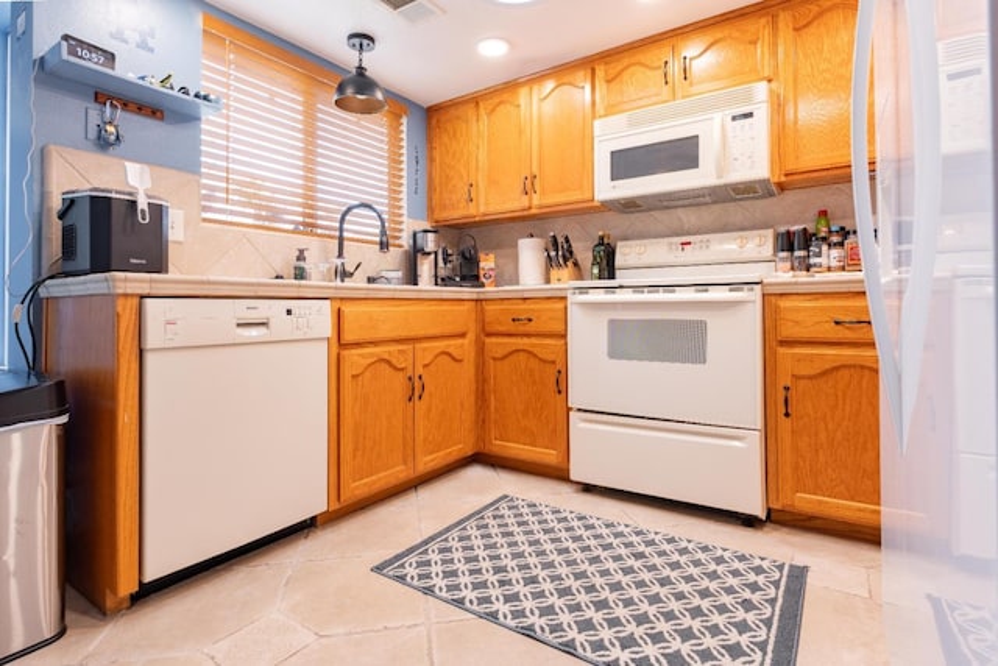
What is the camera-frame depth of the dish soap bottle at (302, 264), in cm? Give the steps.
Edge pixels: (301, 247), (300, 280)
Actual span across the view ≈ 15.0 cm
Span in pixels = √((301 - 300)² + (280 - 247)²) = 33 px
Focal length ≈ 530 px
Depth = focal length · actual span / span in pixels = 530 · 15.0 / 33 = 240.9 cm
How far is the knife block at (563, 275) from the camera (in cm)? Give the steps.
Edge pixels: (548, 277), (581, 271)
Actual span across the view ≈ 18.8 cm
Span in pixels = √((581 - 548)² + (277 - 271)²) = 34 px
Depth = focal length · actual span / span in pixels = 530 · 18.8 / 34 = 293.1 cm
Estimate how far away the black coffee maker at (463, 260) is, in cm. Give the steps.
Edge pixels: (465, 234), (464, 286)
Actual span across the view ≈ 32.8 cm
Span in pixels = √((465 - 464)² + (286 - 234)²) = 52 px
Depth = focal length · actual span / span in pixels = 530 · 32.8 / 52 = 334.3 cm
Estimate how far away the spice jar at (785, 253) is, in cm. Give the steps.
Edge pixels: (784, 228), (784, 272)
Actual span across the view ≈ 19.6 cm
Span in pixels = 272 - 228 = 44 px
Depth = focal length · actual span / span in pixels = 530 · 19.6 / 44 = 236.1 cm
